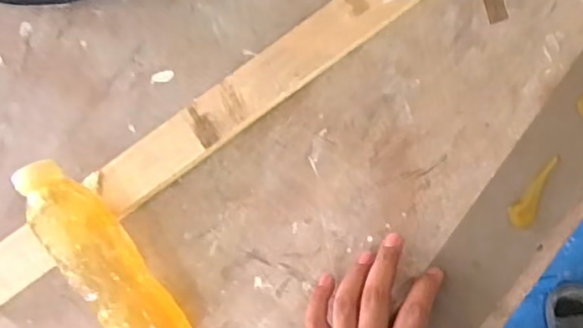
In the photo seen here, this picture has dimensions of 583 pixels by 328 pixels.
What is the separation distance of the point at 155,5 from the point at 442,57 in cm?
25.4

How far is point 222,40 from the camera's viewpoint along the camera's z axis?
0.537 m

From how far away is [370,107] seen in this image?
0.490m

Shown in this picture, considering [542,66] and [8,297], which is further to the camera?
[8,297]

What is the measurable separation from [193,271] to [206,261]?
0.013 meters

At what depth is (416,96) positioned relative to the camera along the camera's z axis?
479mm

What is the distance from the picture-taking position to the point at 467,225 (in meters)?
0.455

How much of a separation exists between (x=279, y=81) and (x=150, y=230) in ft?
0.538

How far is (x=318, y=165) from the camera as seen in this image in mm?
500

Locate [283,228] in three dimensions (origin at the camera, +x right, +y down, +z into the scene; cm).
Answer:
(-0.3, 5.3, 50.4)

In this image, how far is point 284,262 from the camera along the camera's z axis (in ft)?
1.654

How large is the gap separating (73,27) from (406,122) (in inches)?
12.15

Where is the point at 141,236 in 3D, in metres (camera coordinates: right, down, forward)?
(-0.116, 0.060, 0.542)

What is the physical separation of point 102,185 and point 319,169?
17.8 centimetres

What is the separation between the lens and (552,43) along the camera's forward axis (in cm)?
44.2

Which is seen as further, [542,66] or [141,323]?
[141,323]

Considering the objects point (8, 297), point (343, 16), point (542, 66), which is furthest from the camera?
point (8, 297)

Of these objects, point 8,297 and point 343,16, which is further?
point 8,297

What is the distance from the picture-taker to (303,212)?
19.69 inches

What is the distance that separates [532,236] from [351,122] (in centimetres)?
17.3

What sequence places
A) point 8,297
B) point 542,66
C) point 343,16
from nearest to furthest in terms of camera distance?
point 542,66 → point 343,16 → point 8,297

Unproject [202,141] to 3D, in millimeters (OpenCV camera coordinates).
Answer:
(-66, -18, 519)

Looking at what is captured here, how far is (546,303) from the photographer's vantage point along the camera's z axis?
42.99 inches
